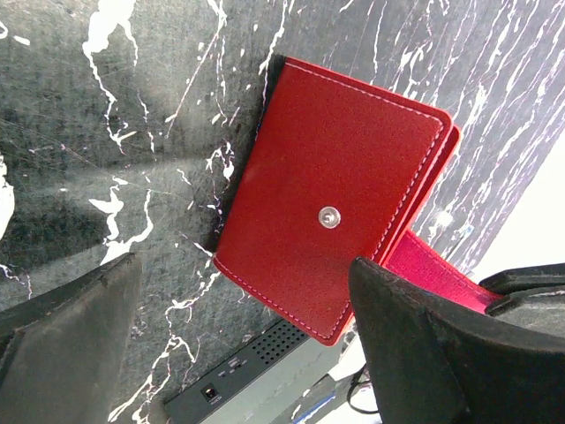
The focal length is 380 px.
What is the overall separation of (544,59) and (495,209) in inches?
10.41

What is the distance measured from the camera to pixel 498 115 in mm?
393

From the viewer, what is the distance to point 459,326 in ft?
0.265

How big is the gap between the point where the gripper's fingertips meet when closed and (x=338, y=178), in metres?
0.050

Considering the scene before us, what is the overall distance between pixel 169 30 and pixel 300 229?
0.093 metres

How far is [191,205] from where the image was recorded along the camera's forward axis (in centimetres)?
17.3

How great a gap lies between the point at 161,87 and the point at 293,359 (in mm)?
227

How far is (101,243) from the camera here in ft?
0.489

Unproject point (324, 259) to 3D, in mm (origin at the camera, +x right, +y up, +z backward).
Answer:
(17, -20, -164)

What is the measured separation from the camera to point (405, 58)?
230 millimetres

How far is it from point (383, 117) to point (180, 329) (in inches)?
6.23

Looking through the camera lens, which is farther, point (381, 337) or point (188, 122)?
point (188, 122)

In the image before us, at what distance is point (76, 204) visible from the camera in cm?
13.3

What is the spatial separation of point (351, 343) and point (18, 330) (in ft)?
1.243

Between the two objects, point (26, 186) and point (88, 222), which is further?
point (88, 222)

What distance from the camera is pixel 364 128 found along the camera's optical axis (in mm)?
148

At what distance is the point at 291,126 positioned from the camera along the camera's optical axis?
0.538ft

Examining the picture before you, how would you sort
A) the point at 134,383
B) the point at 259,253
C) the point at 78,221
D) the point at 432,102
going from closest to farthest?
the point at 78,221
the point at 259,253
the point at 134,383
the point at 432,102

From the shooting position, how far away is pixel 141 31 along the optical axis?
0.391 ft

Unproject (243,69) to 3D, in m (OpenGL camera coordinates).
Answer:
(-0.016, 0.058, -0.154)

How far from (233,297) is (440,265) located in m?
0.128

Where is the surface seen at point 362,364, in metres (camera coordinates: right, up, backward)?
(0.091, -0.175, -0.446)

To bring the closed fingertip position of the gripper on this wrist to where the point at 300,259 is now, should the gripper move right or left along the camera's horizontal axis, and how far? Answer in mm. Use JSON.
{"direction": "right", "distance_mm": 23}

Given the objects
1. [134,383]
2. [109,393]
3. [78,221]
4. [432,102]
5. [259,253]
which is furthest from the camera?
[432,102]

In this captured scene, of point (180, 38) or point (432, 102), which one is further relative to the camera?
point (432, 102)

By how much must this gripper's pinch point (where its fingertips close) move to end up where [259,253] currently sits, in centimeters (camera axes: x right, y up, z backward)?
(0.5, 0.0, -3.2)

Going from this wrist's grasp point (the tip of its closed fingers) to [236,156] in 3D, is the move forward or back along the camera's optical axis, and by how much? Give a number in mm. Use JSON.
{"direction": "forward", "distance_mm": 28}
